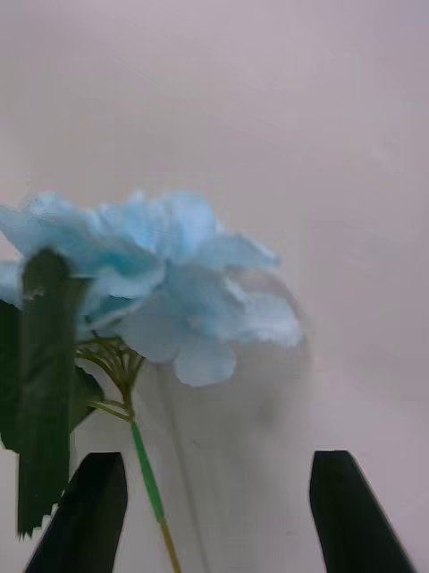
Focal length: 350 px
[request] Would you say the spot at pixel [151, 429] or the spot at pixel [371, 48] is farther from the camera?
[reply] the spot at pixel [151, 429]
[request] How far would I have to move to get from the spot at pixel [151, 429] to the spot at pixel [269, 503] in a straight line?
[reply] about 7.5 centimetres
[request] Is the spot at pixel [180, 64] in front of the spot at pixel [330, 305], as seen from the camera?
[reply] no
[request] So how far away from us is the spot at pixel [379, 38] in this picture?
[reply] about 16.3 centimetres
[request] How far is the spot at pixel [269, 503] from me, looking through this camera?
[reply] about 15.8 centimetres
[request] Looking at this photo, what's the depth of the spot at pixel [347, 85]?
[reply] about 16.8 centimetres
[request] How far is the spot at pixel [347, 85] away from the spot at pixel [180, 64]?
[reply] about 11.8 centimetres
